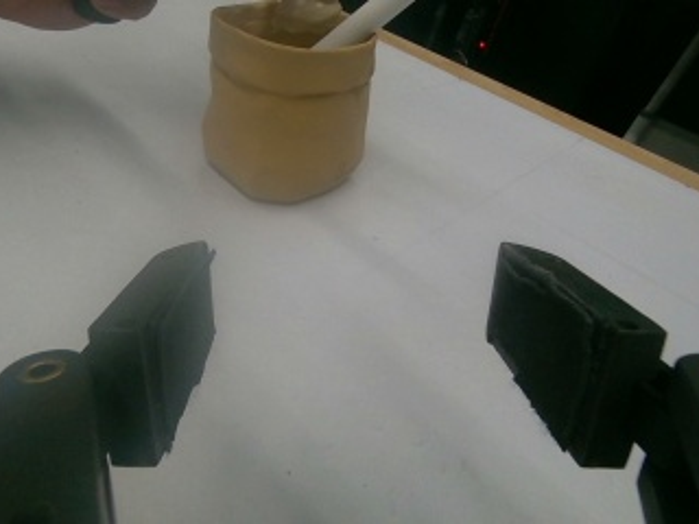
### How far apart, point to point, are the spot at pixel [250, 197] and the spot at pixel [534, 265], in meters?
0.173 meters.

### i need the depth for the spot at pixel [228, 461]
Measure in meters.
0.139 meters.

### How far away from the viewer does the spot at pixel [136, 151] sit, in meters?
0.245 meters.

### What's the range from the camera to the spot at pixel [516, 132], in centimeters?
37.6 centimeters.

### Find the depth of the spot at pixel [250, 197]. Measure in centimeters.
23.7 centimeters.

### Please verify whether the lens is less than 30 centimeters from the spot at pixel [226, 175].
Yes.

